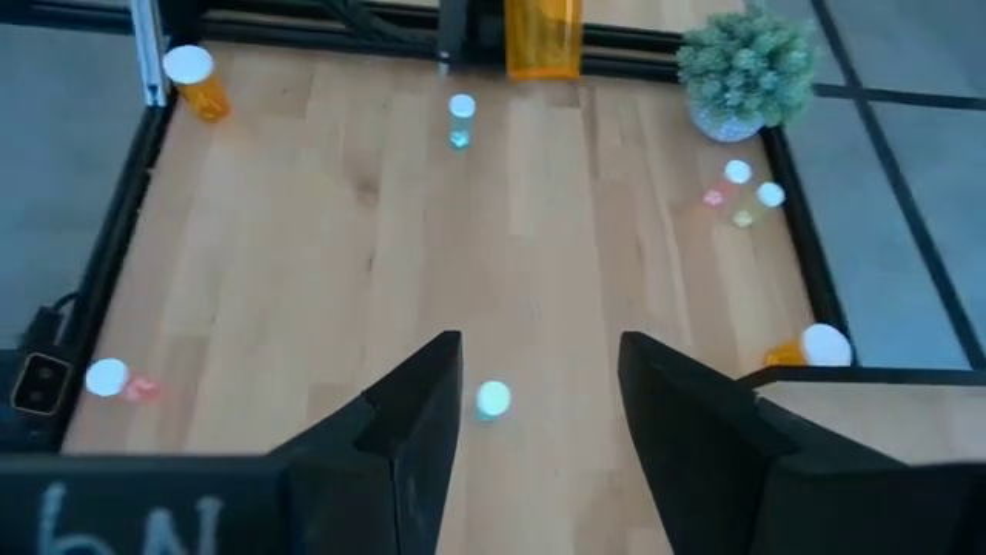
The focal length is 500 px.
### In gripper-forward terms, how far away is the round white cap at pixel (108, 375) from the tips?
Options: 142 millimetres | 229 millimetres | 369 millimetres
229 millimetres

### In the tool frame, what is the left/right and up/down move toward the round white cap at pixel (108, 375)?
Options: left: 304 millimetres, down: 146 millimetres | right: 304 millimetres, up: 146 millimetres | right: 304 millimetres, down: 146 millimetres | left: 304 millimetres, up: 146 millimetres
left: 304 millimetres, down: 146 millimetres

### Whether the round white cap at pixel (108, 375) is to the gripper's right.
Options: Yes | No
No

